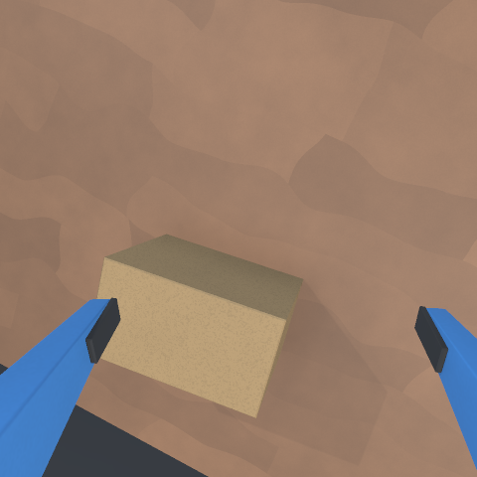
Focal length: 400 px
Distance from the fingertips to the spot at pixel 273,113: 19.6 cm.
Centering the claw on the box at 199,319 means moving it 4.0 cm to the left and 7.6 cm down.
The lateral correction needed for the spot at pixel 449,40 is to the right.
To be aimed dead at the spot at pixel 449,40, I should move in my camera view up.
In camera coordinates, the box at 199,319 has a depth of 21.8 cm.
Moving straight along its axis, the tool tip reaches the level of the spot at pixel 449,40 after 18.8 cm.
